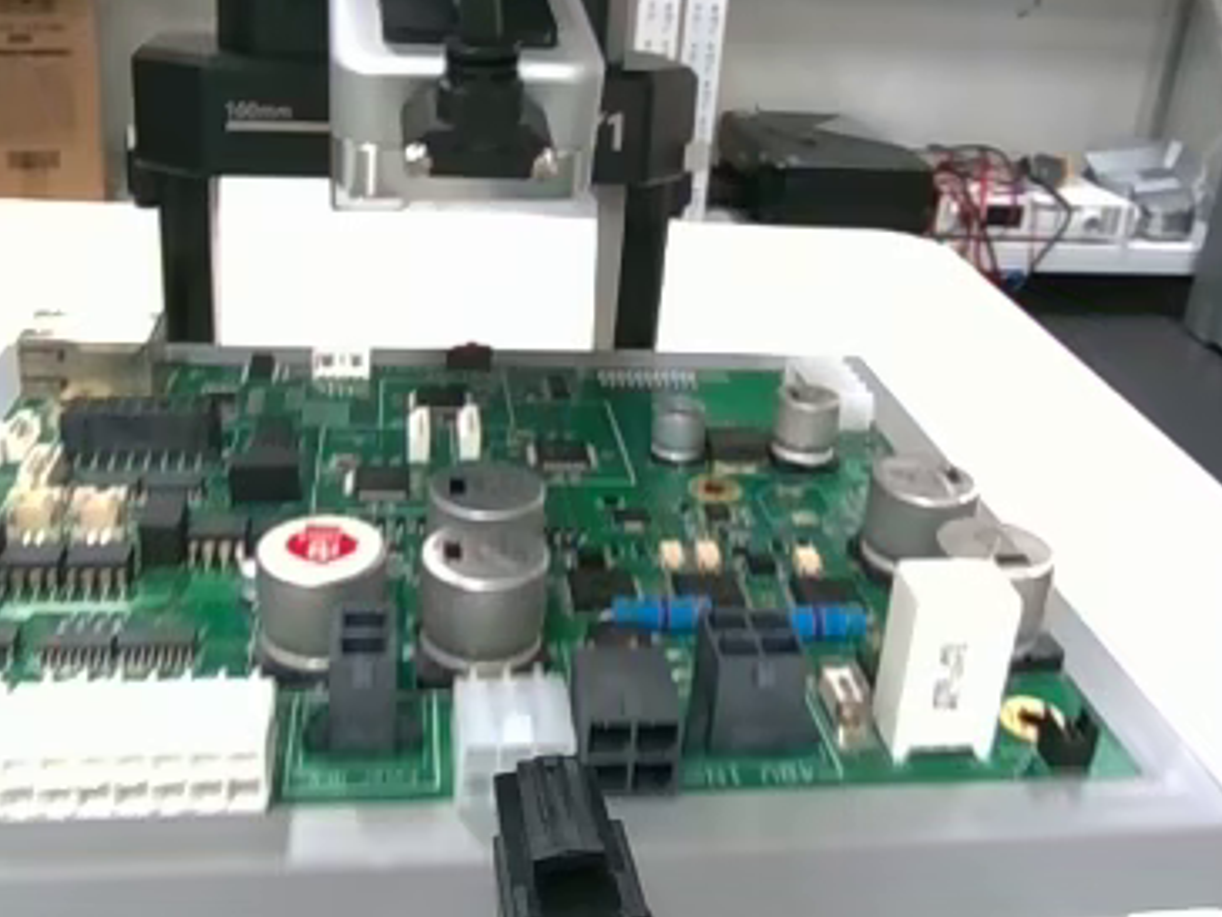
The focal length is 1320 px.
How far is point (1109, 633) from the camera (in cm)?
49.2
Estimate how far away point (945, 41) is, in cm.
292.0
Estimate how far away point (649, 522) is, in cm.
23.2
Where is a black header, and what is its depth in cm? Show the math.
Position in the image: (626, 703)
Edge pixels: (626, 636), (626, 791)
Size in pixels = 791 − 636 = 155 px
Actual size ≈ 2.0 cm
Distance = focal length × actual size / size in pixels = 1320 × 2.0 / 155 = 17.0 cm
